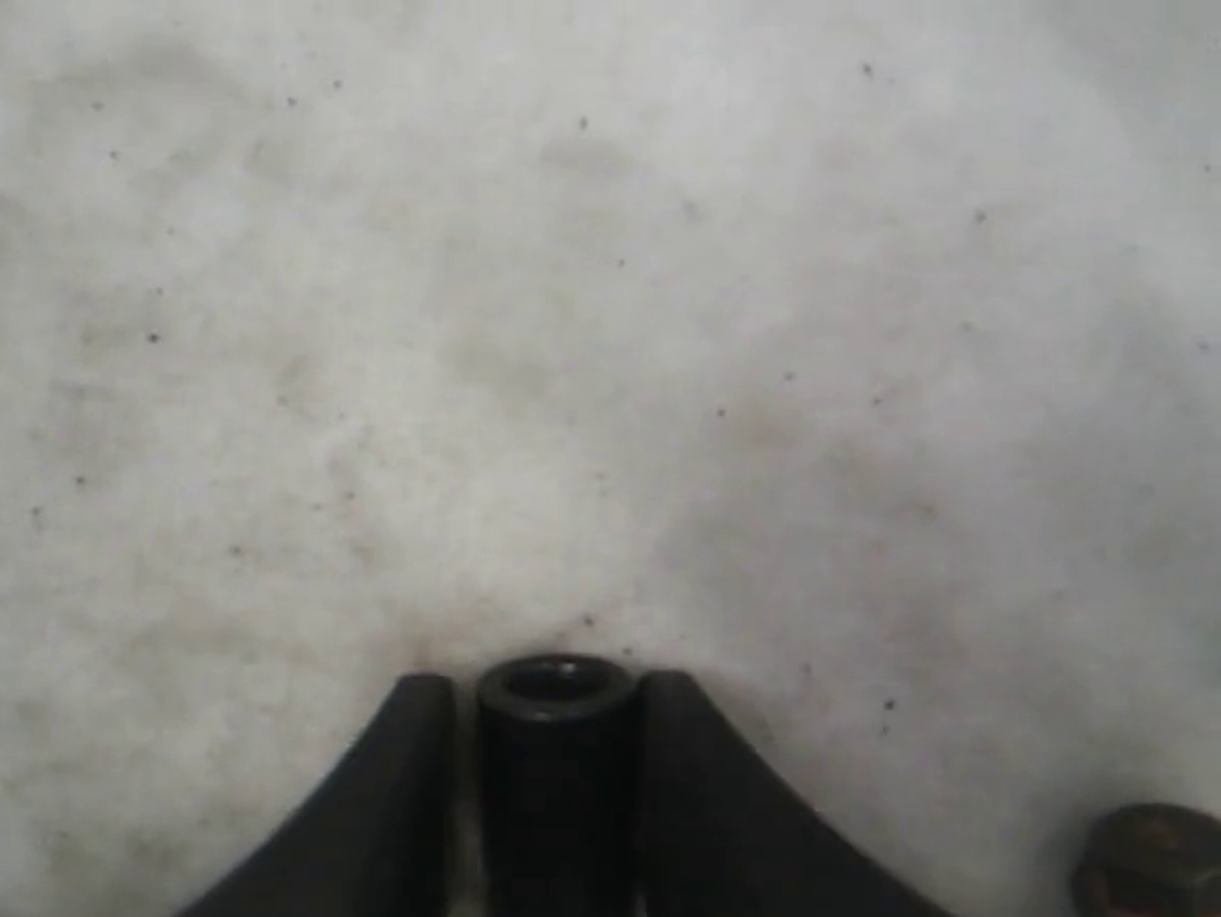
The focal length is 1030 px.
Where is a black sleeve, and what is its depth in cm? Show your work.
Location: (556, 848)
Edges: (480, 829), (634, 833)
Span in pixels = √((634 − 480)² + (833 − 829)²) = 154 px
Physical span ≈ 1.7 cm
Depth = focal length × physical span / span in pixels = 1030 × 1.7 / 154 = 11.4 cm
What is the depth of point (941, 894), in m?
0.13
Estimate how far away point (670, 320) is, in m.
0.12
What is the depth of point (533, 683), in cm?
11.9
